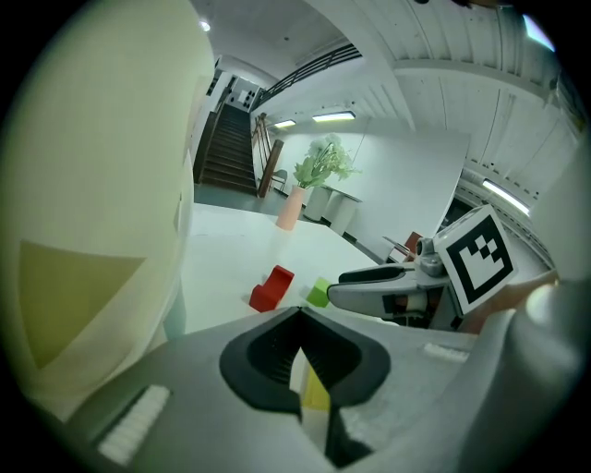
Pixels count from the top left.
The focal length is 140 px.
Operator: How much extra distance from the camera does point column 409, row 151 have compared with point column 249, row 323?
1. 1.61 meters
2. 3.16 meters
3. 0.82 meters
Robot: 1. 1.61 meters
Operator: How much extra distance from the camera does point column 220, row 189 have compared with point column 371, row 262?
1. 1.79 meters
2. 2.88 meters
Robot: 1. 1.79 meters
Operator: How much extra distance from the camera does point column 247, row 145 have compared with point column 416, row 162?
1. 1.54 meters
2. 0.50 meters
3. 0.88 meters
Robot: 1. 1.54 meters
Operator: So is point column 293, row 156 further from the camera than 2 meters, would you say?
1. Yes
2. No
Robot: 1. Yes
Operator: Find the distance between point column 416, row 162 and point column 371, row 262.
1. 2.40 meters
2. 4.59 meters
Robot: 1. 2.40 meters
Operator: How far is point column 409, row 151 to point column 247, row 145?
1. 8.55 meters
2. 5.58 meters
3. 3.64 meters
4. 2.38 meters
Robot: 3. 3.64 meters
